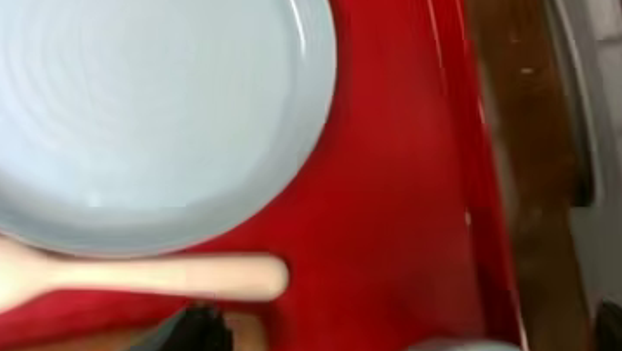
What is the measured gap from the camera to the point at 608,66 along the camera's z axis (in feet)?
0.935

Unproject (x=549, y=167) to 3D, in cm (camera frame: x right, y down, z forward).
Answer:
(15.3, -0.4, 34.4)

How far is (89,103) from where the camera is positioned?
26.9 cm

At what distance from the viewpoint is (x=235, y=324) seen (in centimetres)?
27.3

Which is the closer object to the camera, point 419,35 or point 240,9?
point 240,9

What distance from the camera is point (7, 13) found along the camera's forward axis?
25.7 centimetres

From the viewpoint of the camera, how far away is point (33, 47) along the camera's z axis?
0.261 meters

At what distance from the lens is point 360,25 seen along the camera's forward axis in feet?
0.994

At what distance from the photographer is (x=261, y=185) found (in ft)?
0.924

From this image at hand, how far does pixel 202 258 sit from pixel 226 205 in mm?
28

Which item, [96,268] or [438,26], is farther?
[438,26]

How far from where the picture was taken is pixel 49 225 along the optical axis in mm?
263

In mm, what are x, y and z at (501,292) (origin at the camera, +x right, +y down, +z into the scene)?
(114, 70, 329)

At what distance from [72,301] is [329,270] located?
4.69 inches

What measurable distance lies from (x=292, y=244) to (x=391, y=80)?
0.103 meters

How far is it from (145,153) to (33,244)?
5.7cm

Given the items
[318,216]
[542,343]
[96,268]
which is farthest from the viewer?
[542,343]

